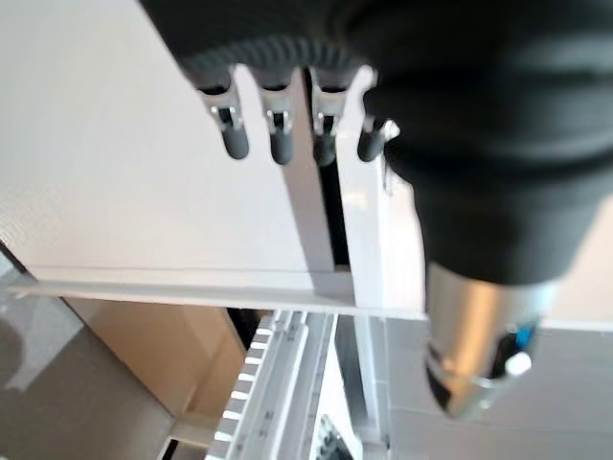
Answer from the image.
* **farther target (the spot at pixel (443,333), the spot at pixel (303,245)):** the spot at pixel (303,245)
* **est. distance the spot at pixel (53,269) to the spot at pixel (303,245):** 48.3 centimeters
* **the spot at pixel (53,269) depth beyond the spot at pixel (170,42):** 46.5 centimeters
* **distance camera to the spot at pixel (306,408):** 36.4 centimeters
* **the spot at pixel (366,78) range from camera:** 20.8 centimeters
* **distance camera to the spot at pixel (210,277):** 42.6 centimeters
